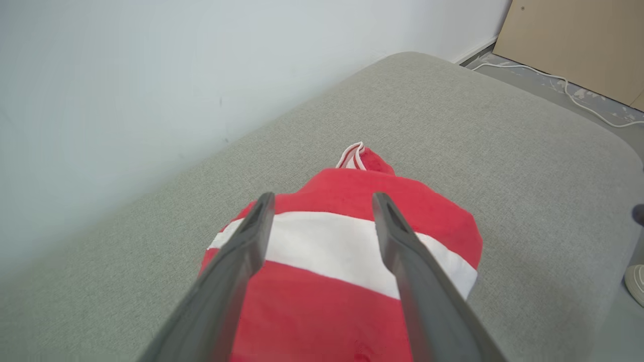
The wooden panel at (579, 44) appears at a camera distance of 98 centimeters.
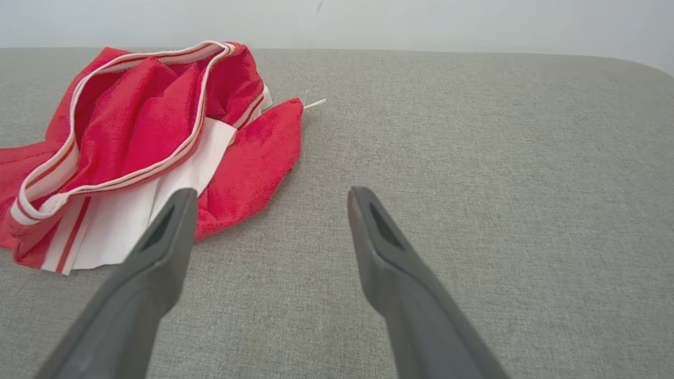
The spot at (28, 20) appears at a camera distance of 57 centimeters.
